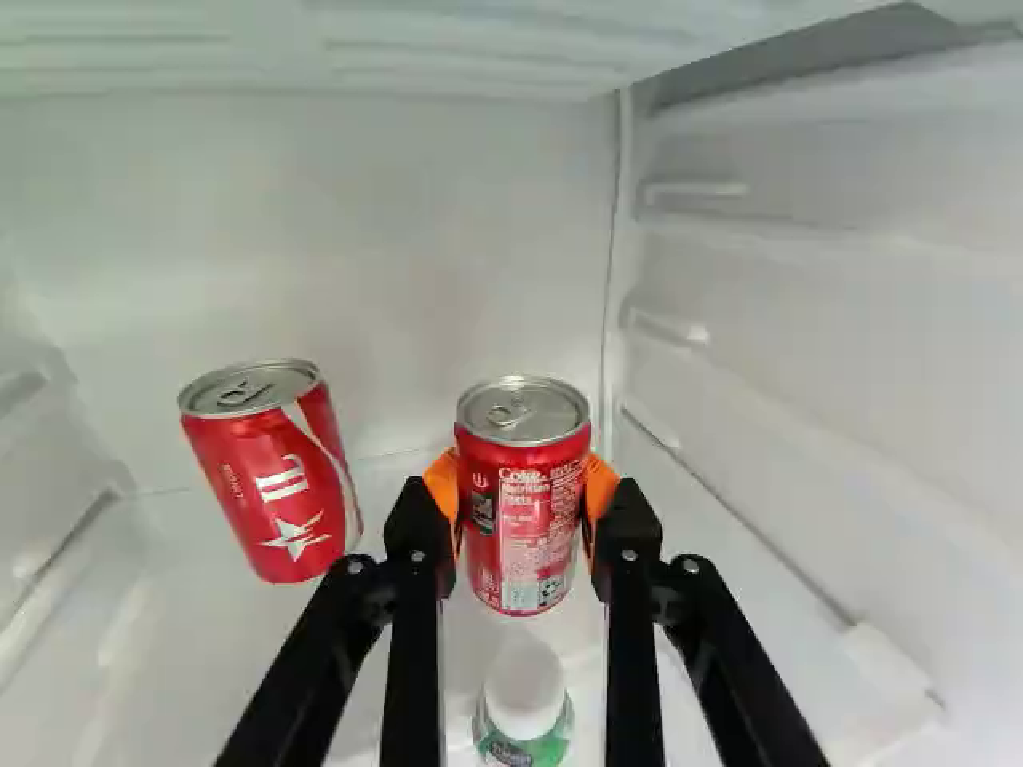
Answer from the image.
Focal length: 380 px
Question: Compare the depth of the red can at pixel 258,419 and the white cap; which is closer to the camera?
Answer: the red can

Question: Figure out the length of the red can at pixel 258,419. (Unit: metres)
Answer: 0.103 meters

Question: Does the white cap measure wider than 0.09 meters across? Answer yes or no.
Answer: no

